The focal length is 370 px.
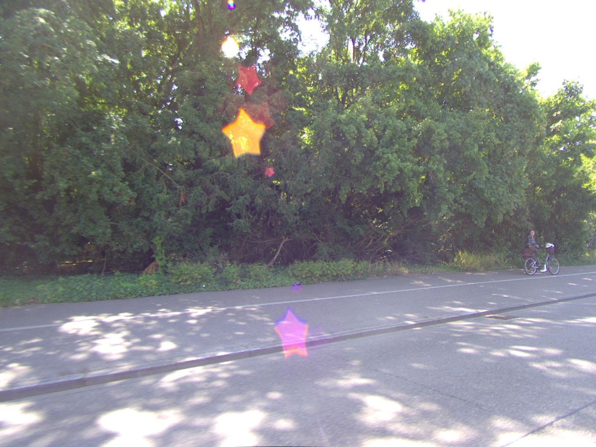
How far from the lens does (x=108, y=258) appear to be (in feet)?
33.4

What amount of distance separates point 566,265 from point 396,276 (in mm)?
11074

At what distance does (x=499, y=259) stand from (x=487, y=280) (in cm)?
535

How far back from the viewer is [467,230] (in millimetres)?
16821

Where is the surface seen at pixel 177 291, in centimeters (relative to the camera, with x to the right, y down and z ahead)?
(-289, 157, 866)

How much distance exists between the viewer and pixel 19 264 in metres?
10.2

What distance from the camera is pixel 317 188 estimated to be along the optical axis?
11.1m

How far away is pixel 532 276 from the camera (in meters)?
13.5

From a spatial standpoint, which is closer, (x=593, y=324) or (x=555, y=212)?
(x=593, y=324)

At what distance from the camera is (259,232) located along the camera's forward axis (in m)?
13.7

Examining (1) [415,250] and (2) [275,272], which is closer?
(2) [275,272]

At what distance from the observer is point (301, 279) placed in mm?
10639

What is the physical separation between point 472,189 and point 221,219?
10.2m

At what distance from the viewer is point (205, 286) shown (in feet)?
29.9

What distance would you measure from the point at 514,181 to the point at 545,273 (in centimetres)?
403

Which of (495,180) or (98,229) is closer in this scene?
(98,229)

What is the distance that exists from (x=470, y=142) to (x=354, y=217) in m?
5.35

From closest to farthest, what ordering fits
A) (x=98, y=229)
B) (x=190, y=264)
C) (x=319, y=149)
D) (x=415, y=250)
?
1. (x=98, y=229)
2. (x=190, y=264)
3. (x=319, y=149)
4. (x=415, y=250)

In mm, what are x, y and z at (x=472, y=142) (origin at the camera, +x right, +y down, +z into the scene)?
(6012, -2685, 12930)

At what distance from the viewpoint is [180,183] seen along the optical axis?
424 inches

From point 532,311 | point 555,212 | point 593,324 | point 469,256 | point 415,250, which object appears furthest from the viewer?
point 555,212

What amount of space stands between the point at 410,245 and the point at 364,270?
4.41 metres

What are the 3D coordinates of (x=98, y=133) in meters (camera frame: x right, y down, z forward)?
(-4.86, -2.10, 8.76)
